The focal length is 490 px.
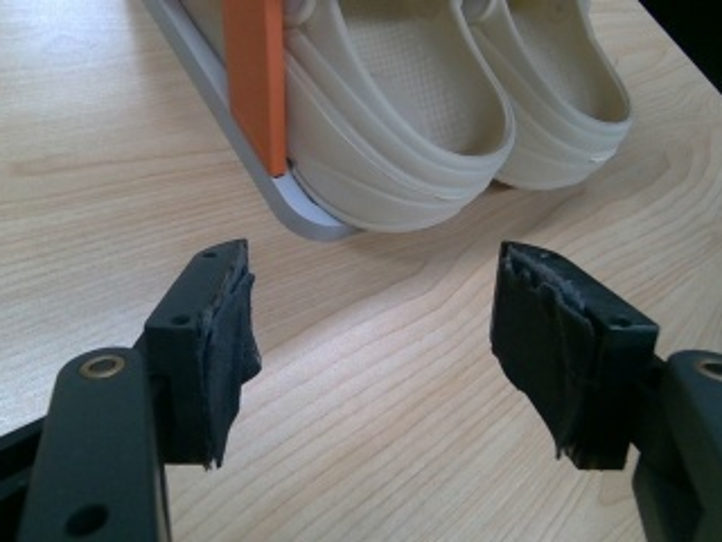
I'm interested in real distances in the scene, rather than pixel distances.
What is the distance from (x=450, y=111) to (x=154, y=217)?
0.135m

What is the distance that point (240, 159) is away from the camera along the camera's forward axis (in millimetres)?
215

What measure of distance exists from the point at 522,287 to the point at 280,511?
0.373 ft

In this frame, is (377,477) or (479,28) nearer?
(377,477)

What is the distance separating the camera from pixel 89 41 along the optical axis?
207mm

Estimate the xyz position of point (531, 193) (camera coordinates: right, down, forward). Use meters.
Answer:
(0.102, -0.047, 0.304)

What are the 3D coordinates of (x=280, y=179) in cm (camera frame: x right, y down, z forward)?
(-3.4, -3.9, 20.6)

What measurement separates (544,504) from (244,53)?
0.717 ft

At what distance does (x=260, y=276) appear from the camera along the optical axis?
0.194 m

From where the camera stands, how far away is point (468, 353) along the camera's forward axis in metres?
0.225

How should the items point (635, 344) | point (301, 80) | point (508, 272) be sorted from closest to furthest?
point (635, 344), point (508, 272), point (301, 80)

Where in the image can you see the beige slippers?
[400,116]

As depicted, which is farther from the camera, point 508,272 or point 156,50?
point 156,50

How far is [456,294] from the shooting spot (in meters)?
0.238

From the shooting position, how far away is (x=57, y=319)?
15.2 centimetres

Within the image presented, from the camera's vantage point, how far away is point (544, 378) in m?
0.087

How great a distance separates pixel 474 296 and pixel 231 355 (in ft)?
0.576

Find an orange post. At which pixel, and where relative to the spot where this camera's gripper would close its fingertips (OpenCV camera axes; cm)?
[256,77], offset (-4.2, -7.7, 7.5)

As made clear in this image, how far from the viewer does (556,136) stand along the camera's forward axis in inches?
9.38
